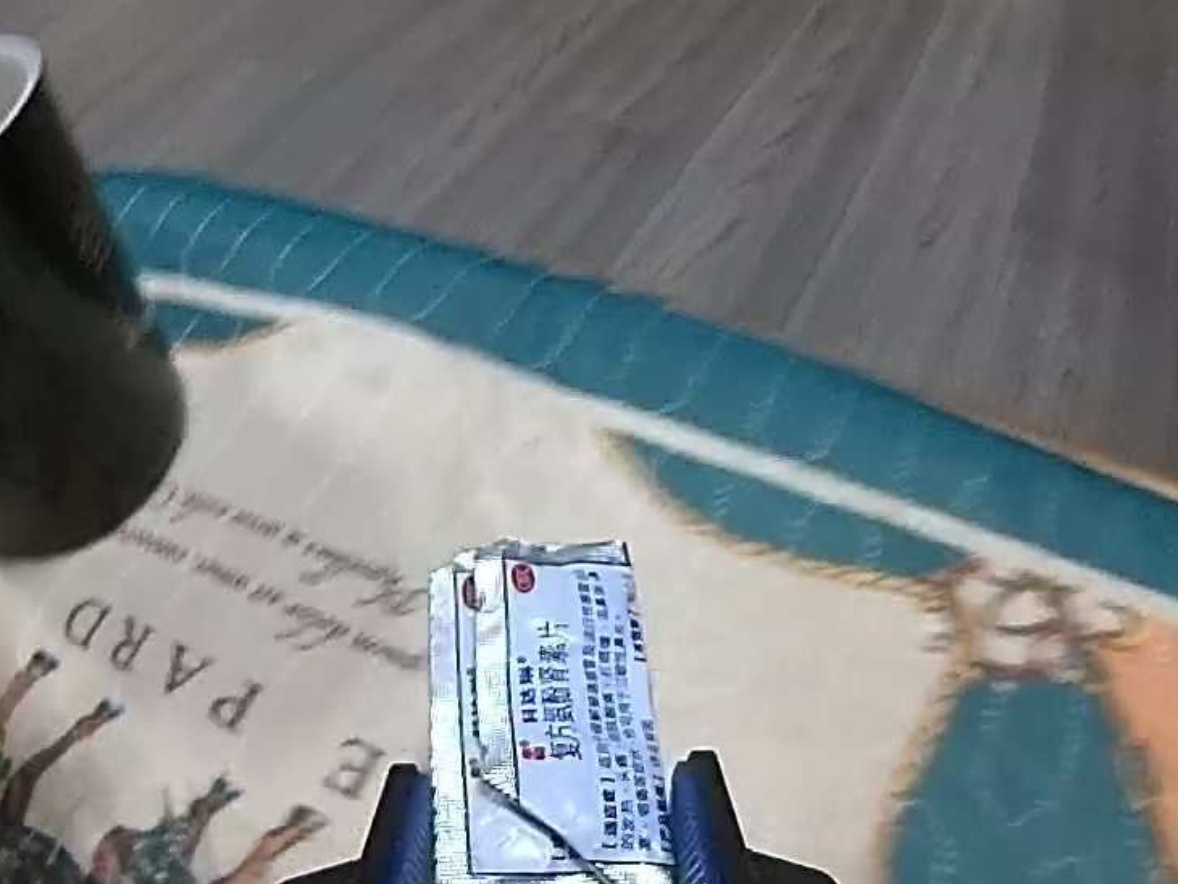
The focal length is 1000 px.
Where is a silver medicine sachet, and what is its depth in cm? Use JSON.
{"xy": [547, 710], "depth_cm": 13.2}
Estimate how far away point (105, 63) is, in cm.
87.9
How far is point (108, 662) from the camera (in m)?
0.23
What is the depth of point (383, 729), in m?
0.21
